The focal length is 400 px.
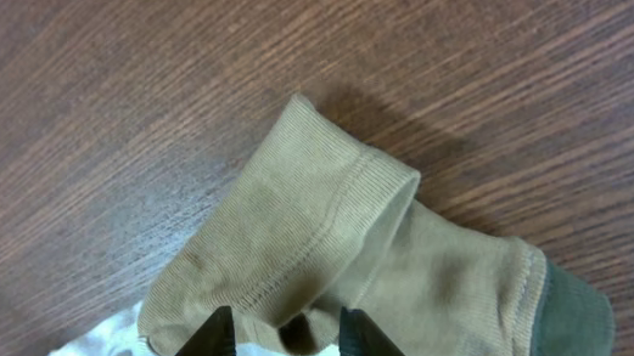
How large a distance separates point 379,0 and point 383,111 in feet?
0.106

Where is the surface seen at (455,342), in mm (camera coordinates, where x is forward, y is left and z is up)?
(110, -38, -45)

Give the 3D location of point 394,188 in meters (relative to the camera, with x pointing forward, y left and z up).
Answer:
(0.100, -0.019, -0.003)

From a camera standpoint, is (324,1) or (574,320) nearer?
(574,320)

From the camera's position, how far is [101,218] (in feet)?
0.512

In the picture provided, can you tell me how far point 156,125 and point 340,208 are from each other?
0.080m

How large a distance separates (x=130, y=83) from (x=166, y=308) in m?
0.086

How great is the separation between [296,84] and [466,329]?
8.7 cm

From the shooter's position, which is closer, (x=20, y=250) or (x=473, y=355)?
(x=473, y=355)

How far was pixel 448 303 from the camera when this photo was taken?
110 millimetres

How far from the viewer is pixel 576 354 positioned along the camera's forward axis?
0.331ft

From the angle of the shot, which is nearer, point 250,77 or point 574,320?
point 574,320

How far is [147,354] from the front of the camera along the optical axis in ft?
0.492

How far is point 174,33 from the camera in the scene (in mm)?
141

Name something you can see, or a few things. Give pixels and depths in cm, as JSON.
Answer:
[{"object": "folded tan sleeve cuff", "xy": [301, 226], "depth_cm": 11.6}]

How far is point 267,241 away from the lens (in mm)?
121

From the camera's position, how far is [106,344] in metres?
0.157

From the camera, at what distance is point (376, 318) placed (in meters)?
0.118
